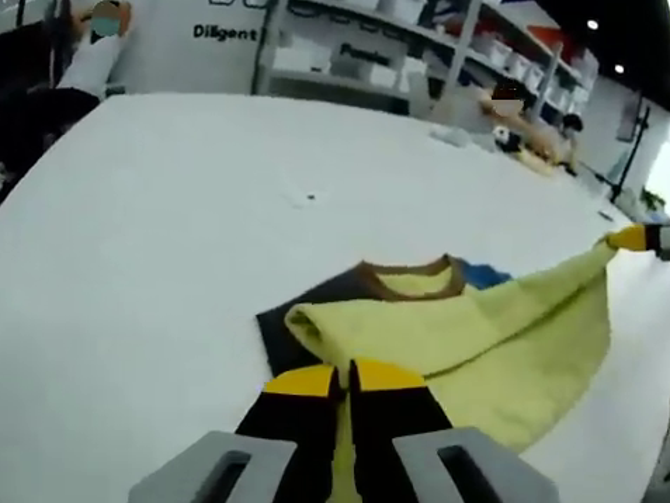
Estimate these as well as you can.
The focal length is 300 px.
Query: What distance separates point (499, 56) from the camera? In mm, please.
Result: It's roughly 2124 millimetres from the lens.
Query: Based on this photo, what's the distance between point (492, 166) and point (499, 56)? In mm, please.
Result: approx 2360 millimetres
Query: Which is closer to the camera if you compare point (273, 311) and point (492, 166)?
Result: Closer: point (273, 311)
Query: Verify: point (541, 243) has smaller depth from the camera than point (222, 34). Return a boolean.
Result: True
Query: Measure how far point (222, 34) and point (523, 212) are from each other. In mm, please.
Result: Close to 2408 millimetres.
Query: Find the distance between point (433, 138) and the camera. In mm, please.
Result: Somewhere near 865 millimetres.
